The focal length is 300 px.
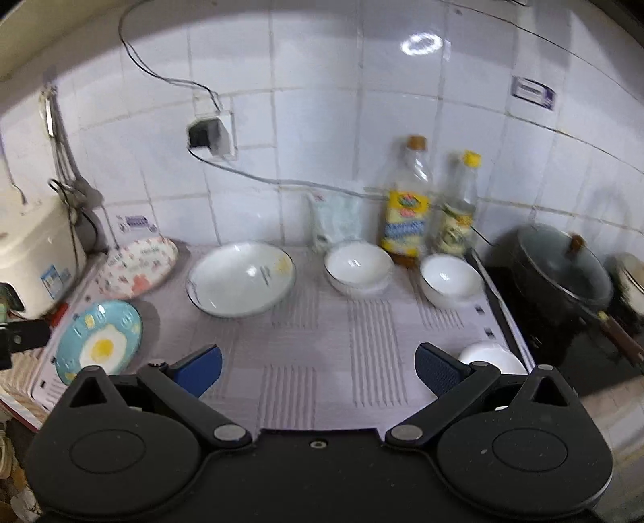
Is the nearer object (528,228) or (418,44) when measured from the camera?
(418,44)

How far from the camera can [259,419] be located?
1.187ft

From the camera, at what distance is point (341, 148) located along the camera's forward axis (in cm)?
52.2

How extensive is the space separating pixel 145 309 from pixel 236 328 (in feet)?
0.654

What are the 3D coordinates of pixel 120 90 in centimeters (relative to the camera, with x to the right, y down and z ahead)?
(-39.1, -37.9, 41.3)

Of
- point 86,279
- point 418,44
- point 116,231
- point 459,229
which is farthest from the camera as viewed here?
point 116,231

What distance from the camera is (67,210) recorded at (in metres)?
0.507

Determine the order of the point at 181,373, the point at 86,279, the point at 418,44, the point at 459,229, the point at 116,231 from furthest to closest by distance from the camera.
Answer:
the point at 116,231, the point at 86,279, the point at 459,229, the point at 418,44, the point at 181,373

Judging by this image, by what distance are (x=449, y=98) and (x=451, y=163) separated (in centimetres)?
13.5

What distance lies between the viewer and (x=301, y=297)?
21.11 inches

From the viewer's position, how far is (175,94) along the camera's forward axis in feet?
1.437

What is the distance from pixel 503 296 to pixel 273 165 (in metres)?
0.551

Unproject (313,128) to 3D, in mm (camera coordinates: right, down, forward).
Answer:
(-6, -276, 496)

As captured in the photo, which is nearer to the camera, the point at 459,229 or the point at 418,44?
the point at 418,44

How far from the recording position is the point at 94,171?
53.0 centimetres

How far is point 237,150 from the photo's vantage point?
0.525 metres

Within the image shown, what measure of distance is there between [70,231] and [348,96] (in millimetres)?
658

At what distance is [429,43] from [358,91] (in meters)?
0.164

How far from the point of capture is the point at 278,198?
1.955 feet

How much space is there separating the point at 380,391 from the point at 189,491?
0.391 metres

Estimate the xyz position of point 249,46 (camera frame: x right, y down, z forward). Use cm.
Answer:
(-11.4, -39.8, 38.9)

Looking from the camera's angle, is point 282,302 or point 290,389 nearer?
point 290,389

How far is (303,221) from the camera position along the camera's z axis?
0.631 meters
